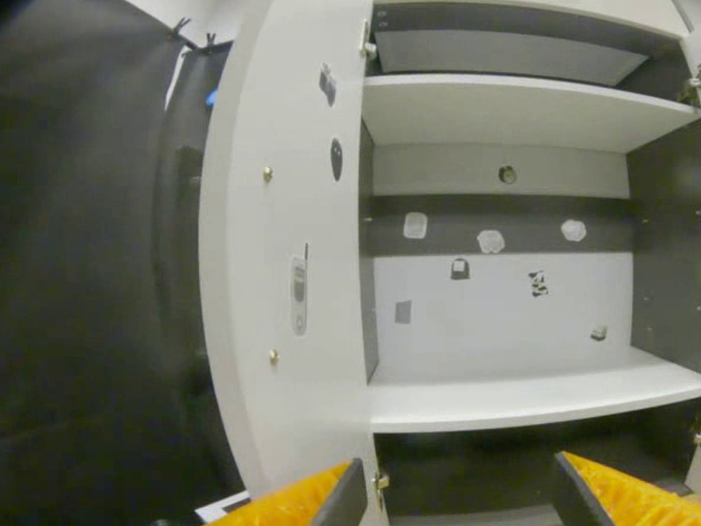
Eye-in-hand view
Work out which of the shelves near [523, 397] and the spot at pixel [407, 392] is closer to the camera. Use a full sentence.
Of the shelves near [523, 397] and the spot at pixel [407, 392], the shallower in depth is the shelves near [523, 397].
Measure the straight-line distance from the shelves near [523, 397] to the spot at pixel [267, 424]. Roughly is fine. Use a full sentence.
From the shelves near [523, 397] to the spot at pixel [267, 424] it is 14 inches.
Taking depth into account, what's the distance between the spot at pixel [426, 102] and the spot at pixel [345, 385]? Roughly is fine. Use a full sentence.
The estimated distance from the spot at pixel [345, 385] to the spot at pixel [426, 102] is 16 inches.
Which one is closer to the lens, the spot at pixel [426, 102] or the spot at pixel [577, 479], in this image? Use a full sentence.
Of the spot at pixel [426, 102] and the spot at pixel [577, 479], the camera is closer to the spot at pixel [577, 479].
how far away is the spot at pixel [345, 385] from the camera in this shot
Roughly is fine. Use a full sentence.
From the viewpoint of this photo, the spot at pixel [345, 385] is 12 inches away.
